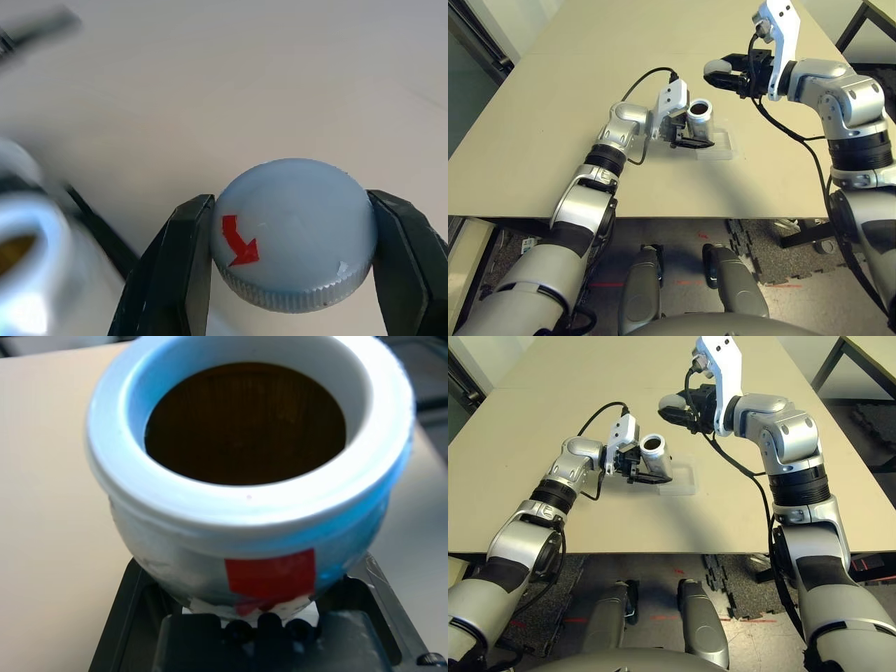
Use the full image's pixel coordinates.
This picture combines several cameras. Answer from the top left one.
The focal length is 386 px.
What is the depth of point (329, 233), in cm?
11.4
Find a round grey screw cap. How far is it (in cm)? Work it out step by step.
Position in the image: (292, 233)
Endpoints: (211, 235), (376, 235)
Size in the image = 376 - 211 = 165 px
True size ≈ 5.0 cm
Depth = focal length * true size / size in the image = 386 * 5.0 / 165 = 11.7 cm
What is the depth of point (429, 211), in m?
0.35
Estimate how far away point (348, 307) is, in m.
0.29
